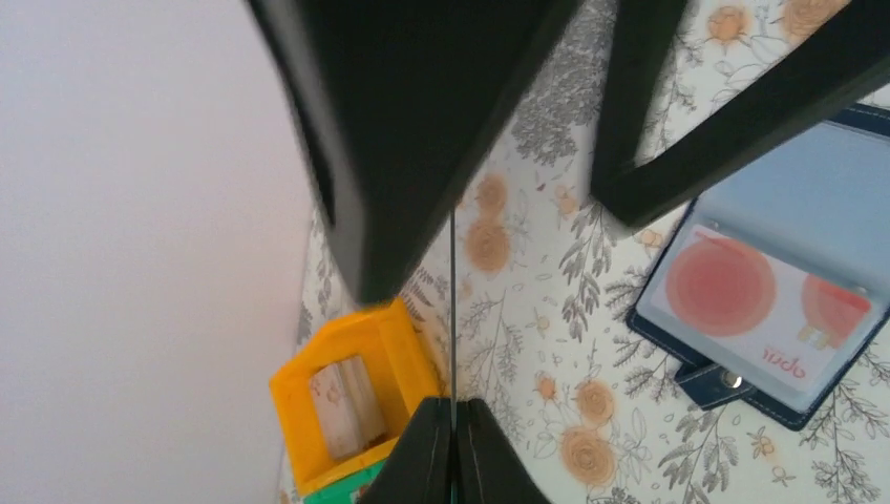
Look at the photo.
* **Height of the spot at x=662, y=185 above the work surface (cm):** 19.6
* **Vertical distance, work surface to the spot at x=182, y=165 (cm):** 14.4
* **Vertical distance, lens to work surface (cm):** 30.0
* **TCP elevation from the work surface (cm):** 22.9
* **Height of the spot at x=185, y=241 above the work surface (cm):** 13.6
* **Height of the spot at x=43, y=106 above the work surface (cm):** 24.5
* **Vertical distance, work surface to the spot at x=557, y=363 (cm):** 0.0
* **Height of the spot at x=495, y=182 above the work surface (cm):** 0.0
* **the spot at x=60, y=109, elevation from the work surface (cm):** 23.4
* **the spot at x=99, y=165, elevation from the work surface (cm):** 20.9
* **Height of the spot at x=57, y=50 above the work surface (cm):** 23.6
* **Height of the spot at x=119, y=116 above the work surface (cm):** 19.5
